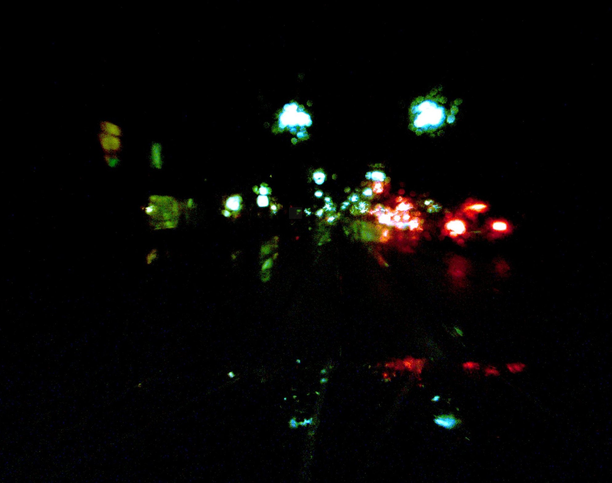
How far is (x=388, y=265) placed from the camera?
28.6 ft

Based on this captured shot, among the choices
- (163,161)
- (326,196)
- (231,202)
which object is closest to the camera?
(163,161)

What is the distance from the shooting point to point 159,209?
20.5 metres

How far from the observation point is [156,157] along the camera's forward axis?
2264 cm

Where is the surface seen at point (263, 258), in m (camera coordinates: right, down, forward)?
(-1.77, 0.71, 12.08)

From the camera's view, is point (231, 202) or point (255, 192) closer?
point (231, 202)

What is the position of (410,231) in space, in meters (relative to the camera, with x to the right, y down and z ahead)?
(9.37, -0.87, 24.47)

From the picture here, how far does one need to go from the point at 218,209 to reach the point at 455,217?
2521 centimetres

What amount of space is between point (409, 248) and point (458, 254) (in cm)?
245

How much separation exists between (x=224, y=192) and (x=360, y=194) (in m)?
34.3

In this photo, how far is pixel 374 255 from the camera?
36.8 feet

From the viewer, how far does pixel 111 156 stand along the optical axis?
16627mm

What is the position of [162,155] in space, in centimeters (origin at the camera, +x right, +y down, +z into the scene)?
(-1178, -712, 2363)

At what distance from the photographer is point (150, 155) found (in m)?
19.5

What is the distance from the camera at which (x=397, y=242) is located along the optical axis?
15383 mm

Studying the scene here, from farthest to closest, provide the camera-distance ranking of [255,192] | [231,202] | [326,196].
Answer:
[326,196] → [255,192] → [231,202]

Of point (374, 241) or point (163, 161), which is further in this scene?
point (163, 161)

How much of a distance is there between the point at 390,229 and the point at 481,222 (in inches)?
774

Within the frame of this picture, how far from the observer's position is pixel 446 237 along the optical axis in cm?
1146

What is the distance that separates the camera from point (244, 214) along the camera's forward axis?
129 ft

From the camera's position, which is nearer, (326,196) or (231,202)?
(231,202)

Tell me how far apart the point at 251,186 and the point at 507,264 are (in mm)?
36954

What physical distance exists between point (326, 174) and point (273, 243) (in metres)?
32.8
